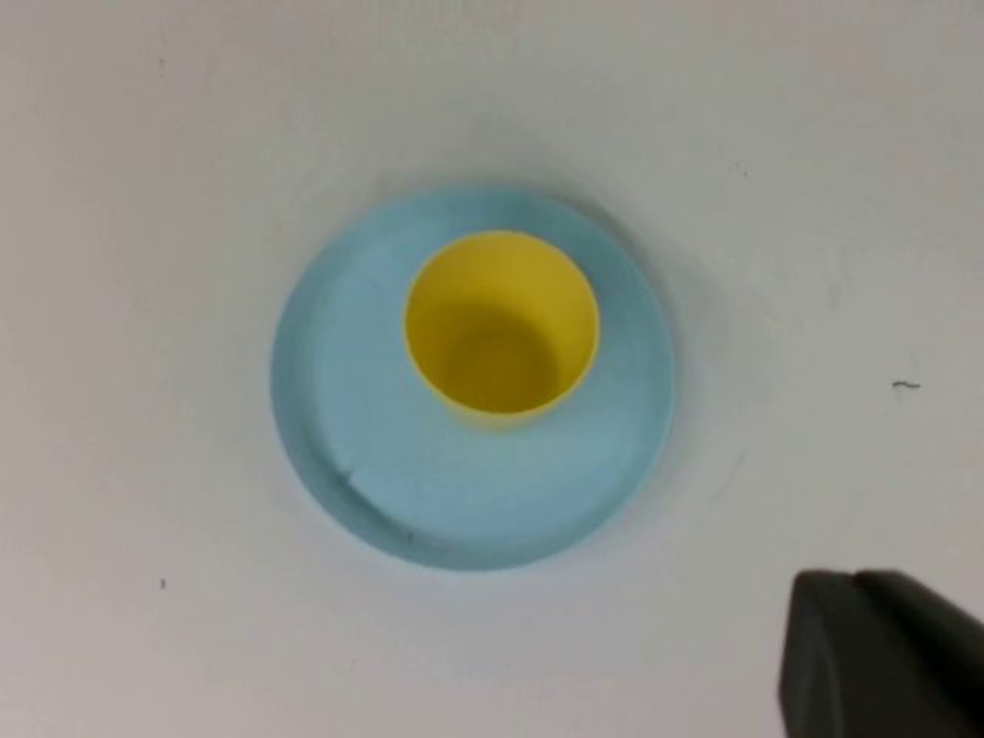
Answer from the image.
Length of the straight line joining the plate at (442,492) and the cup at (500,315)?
8.9 cm

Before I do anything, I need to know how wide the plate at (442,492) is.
19.4 cm

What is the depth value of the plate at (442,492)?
43.5 cm

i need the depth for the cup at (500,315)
44.6 cm

